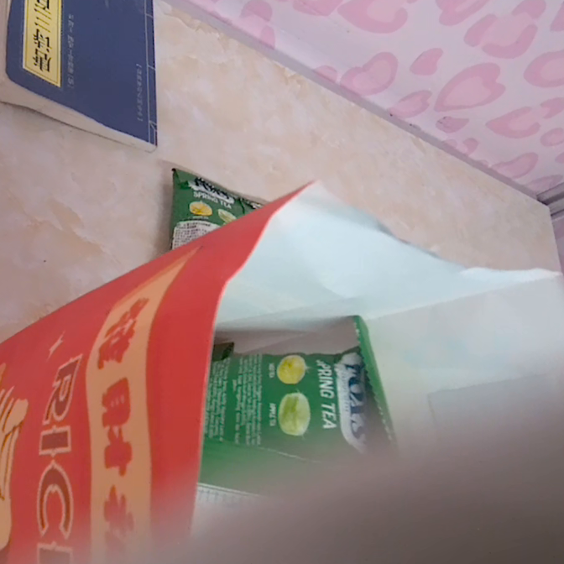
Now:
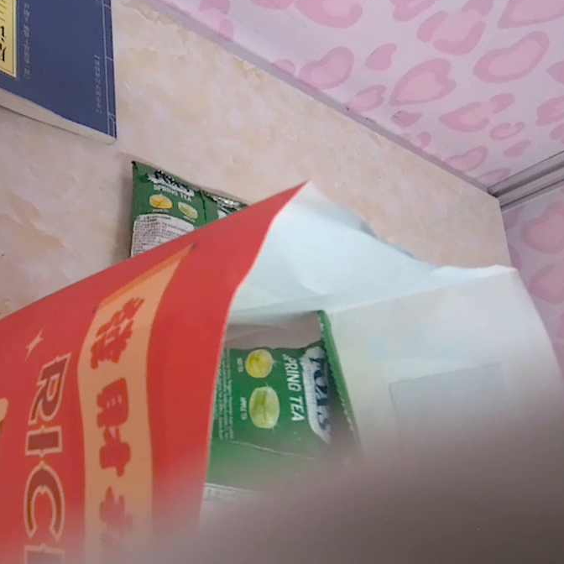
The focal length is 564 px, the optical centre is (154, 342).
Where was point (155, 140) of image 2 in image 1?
[195, 147]
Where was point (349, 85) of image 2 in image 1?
[393, 90]
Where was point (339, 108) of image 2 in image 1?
[382, 114]
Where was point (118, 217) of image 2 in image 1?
[158, 224]
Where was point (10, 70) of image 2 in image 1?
[54, 79]
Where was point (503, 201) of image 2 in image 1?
[554, 208]
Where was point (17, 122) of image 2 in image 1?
[60, 131]
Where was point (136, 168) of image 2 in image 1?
[176, 175]
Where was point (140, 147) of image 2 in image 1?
[180, 154]
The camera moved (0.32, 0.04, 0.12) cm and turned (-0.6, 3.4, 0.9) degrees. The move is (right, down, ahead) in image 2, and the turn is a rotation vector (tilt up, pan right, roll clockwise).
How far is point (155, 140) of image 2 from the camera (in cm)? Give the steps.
Same point in image 1: (195, 147)
Lens distortion: small, but non-square pixels can throw off triangulation
Estimated depth ~ 47.8 cm
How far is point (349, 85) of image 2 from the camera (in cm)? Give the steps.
Same point in image 1: (393, 90)
Lens distortion: small, but non-square pixels can throw off triangulation
Estimated depth ~ 66.5 cm
